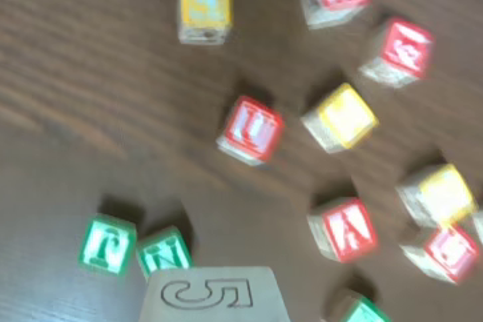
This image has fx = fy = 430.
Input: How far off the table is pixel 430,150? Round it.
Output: 0 centimeters
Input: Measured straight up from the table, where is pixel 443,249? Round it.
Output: 3 centimeters
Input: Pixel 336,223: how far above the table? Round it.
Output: 3 centimeters
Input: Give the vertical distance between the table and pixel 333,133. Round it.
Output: 3 centimeters
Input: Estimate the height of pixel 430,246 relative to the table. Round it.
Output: 3 centimeters
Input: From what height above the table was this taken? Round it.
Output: 30 centimeters
